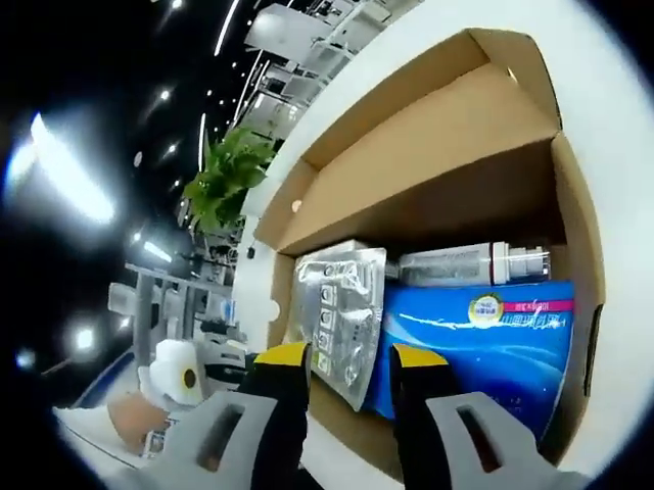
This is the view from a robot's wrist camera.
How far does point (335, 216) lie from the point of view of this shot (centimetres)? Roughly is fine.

16cm

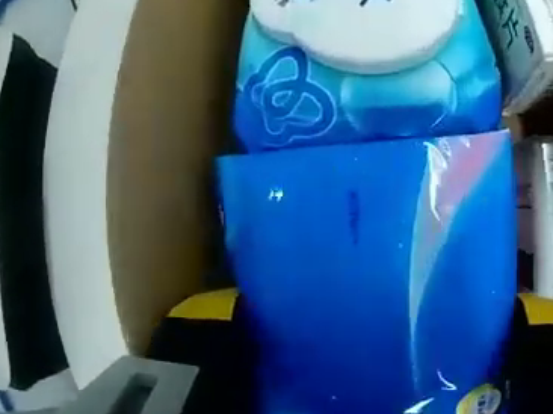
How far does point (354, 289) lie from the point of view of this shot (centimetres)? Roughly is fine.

8cm

